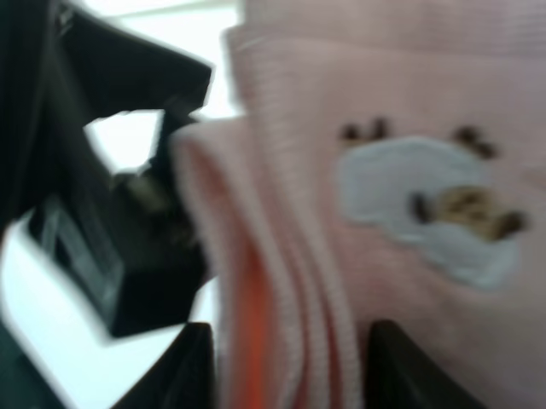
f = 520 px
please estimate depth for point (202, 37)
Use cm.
27.7 cm from the camera.
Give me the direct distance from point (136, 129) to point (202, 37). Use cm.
About 8.5 cm apart.
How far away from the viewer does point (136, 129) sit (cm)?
It's roughly 33.3 cm from the lens.
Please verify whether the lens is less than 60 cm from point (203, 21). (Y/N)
Y
